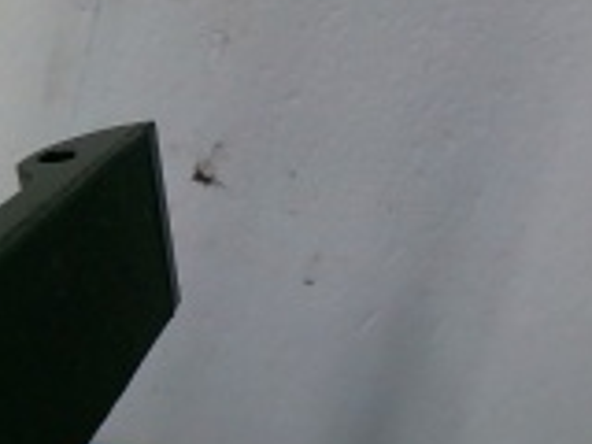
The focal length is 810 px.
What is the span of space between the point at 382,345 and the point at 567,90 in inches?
3.63

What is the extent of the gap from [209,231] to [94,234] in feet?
0.518

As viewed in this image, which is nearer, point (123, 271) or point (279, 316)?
point (123, 271)

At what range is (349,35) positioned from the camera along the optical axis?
0.229 metres

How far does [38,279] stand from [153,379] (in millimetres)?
182

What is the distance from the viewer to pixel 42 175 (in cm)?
8.9

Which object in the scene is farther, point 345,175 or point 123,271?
point 345,175

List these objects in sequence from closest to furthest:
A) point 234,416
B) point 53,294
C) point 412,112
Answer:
point 53,294 < point 412,112 < point 234,416

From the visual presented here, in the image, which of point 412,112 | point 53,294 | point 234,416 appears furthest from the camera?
point 234,416

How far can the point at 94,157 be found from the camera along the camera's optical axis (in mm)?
90

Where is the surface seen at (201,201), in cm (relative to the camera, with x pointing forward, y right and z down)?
(24.4, -2.6, -0.7)

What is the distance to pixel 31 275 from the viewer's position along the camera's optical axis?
77 mm

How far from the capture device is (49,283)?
80mm

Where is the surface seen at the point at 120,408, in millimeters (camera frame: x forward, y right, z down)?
(258, -48, 53)

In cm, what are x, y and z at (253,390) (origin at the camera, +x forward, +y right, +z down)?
(25.0, -1.1, 4.8)

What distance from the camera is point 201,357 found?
0.251 m

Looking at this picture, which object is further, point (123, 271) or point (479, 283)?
point (479, 283)

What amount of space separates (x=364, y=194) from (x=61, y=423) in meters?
0.160

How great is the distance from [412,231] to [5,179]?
11.7cm

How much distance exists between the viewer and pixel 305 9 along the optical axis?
0.230 metres

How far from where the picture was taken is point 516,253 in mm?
230

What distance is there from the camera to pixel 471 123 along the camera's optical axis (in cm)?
22.6
